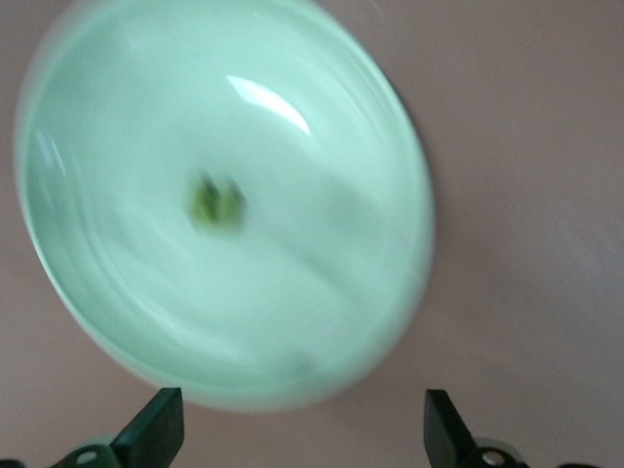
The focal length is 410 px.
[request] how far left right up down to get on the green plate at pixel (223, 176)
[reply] left by 1.6 in, up by 3.9 in
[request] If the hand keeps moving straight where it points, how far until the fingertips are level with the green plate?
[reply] 1.7 in
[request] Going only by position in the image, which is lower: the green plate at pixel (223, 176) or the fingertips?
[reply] the fingertips
